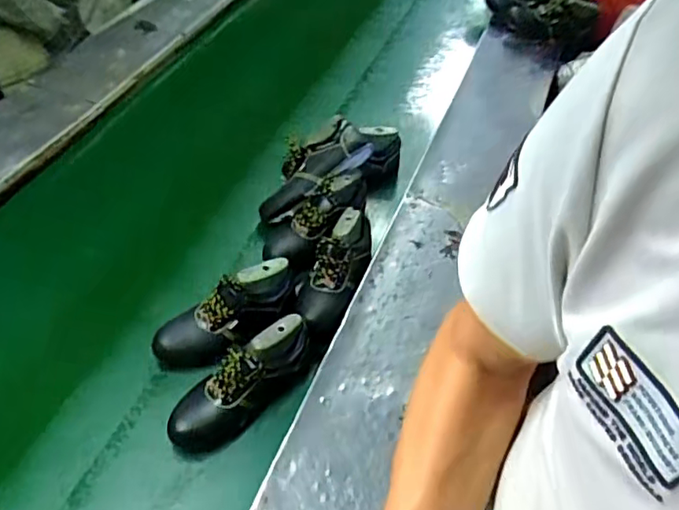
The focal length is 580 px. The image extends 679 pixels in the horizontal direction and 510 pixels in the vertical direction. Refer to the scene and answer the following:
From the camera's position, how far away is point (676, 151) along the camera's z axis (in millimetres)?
212

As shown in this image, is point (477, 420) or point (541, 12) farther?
point (541, 12)

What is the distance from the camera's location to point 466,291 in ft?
1.225

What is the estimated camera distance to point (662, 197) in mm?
220

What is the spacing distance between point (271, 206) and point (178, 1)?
818 millimetres

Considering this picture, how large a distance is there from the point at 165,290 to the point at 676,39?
113.0 cm

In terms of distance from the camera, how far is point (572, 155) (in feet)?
0.821

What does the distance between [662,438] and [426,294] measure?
2.738 feet

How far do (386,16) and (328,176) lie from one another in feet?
2.554

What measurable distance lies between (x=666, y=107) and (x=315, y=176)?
95.6cm

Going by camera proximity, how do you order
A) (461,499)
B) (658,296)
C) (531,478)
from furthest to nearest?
(461,499)
(531,478)
(658,296)

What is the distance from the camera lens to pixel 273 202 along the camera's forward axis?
117.7 cm

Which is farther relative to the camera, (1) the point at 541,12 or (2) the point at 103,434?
(1) the point at 541,12

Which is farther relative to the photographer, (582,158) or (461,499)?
(461,499)

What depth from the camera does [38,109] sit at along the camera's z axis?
150.4 centimetres

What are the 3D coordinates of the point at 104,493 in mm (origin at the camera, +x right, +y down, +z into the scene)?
(-348, 352, 864)

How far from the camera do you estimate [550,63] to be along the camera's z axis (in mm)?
1619

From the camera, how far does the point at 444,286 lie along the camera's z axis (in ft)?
3.547

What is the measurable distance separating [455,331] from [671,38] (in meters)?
0.286

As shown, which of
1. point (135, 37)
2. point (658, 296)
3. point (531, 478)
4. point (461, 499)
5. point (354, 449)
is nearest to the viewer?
point (658, 296)

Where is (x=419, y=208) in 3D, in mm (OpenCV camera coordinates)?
(167, -96, 1206)

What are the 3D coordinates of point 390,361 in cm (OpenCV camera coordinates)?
(8.6, 18.0, 98.1)

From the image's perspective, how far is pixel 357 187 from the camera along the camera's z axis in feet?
3.876
